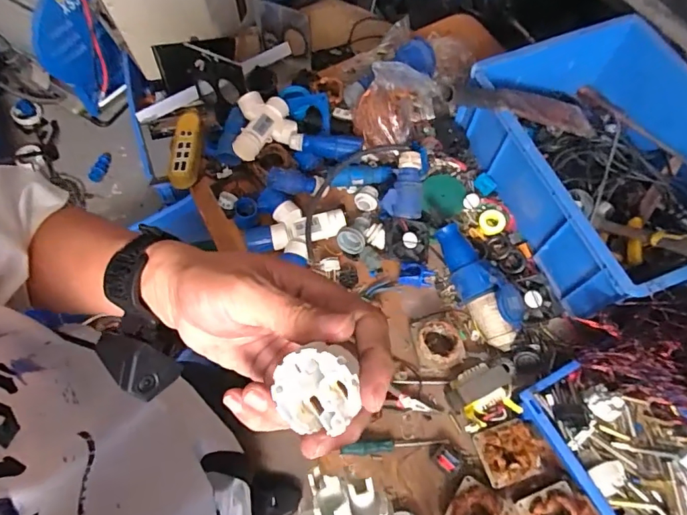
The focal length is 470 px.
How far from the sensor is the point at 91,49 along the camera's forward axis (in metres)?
1.623

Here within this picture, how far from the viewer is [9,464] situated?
0.780 ft

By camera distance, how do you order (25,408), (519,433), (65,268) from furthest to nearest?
(519,433)
(65,268)
(25,408)

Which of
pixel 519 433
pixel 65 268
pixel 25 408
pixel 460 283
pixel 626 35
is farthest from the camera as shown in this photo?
pixel 626 35

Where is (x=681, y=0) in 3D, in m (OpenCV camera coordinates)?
(0.644, -0.492, 0.944)

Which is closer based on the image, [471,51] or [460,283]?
[460,283]

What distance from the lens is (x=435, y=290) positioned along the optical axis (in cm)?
89.0

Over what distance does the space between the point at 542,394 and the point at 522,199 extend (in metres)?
0.355

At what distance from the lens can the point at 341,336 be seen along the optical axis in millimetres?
200

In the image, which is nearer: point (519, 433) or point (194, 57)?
point (519, 433)

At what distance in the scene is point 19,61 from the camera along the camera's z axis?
159.4cm

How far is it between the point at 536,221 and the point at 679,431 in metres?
0.381

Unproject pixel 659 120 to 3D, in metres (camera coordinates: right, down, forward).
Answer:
(0.633, -0.275, 0.989)

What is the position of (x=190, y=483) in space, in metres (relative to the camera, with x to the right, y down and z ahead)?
(-0.146, 0.217, 0.441)

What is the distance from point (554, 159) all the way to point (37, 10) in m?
1.624

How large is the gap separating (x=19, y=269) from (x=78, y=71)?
1.670 m

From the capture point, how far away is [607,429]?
716 mm

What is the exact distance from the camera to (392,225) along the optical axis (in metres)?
0.895

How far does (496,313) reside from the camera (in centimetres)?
80.9

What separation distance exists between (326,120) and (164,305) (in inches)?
30.51

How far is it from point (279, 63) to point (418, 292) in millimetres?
939

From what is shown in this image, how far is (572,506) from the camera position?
701mm
